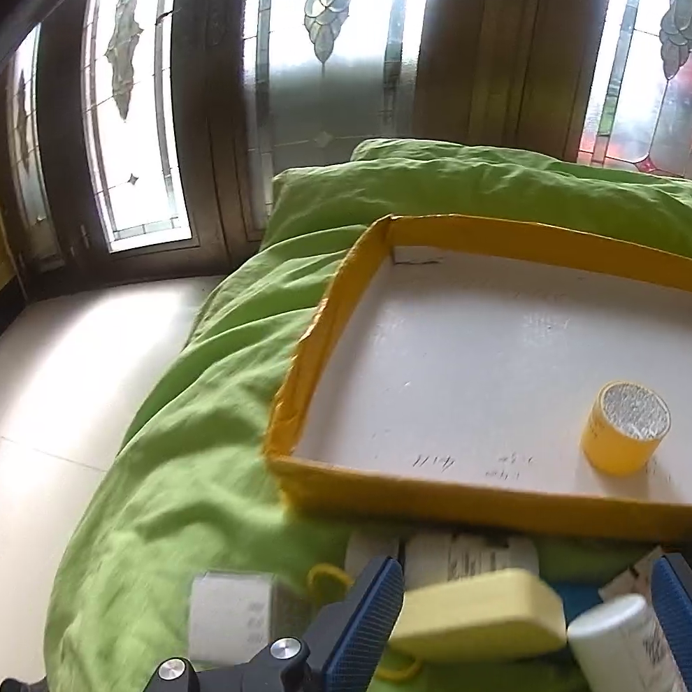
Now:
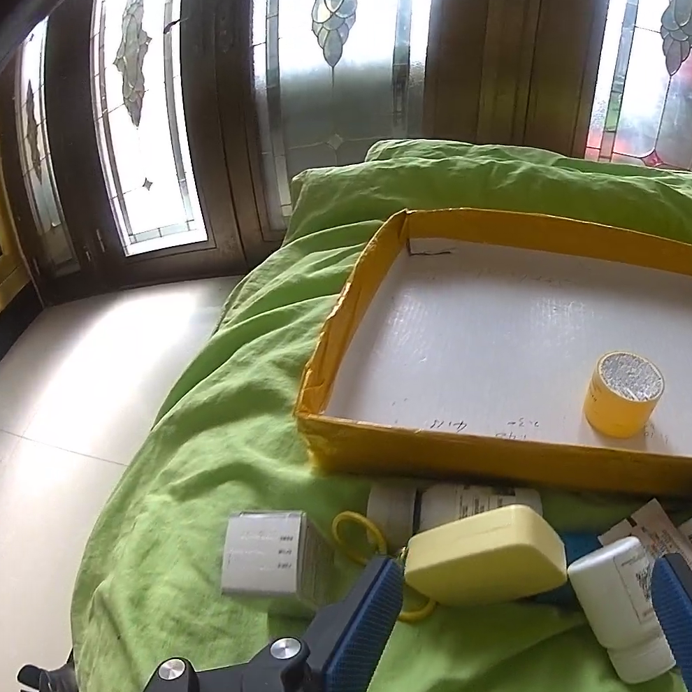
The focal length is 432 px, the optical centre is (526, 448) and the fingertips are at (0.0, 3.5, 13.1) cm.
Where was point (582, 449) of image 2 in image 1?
[583, 497]
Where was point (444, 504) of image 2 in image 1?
[431, 558]
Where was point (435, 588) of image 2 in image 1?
[421, 649]
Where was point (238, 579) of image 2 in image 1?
[205, 648]
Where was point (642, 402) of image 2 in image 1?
[647, 441]
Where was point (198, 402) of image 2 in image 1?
[164, 428]
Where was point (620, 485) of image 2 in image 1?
[622, 533]
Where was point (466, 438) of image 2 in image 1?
[454, 486]
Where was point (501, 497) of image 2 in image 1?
[494, 551]
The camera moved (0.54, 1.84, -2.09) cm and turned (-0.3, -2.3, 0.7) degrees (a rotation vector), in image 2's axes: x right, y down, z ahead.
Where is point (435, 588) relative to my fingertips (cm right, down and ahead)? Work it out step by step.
Match in image 1: (421, 649)
Lens distortion: too large to triangulate
Estimated depth ≈ 16.8 cm
Right of the camera ≈ -3.8 cm
Down from the camera ≈ 5.7 cm
From the fingertips = (right, down, depth) - fingertips = (-3.8, 5.7, 16.8) - (0.0, 3.5, 13.1) = (-3.8, 2.2, 3.7) cm
Between the fingers? no
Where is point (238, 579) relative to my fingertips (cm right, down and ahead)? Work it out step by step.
Match in image 1: (205, 648)
Lens distortion: too large to triangulate
Estimated depth ≈ 12.5 cm
Right of the camera ≈ -10.4 cm
Down from the camera ≈ 4.7 cm
From the fingertips = (right, down, depth) - fingertips = (-10.4, 4.7, 12.5) - (0.0, 3.5, 13.1) = (-10.4, 1.2, -0.6) cm
Between the fingers? no
